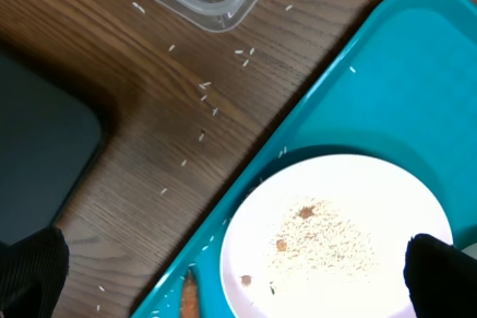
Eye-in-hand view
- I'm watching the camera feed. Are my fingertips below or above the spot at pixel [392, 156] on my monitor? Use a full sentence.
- In the image, the fingertips are below the spot at pixel [392, 156].
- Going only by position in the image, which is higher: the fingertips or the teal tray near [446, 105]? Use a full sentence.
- In the image, the teal tray near [446, 105] appears higher than the fingertips.
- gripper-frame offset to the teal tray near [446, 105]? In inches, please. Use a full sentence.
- The hand-frame displacement from the fingertips to the teal tray near [446, 105] is 6.5 in right, 1.5 in down and 7.3 in forward.
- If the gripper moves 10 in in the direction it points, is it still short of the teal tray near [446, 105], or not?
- no
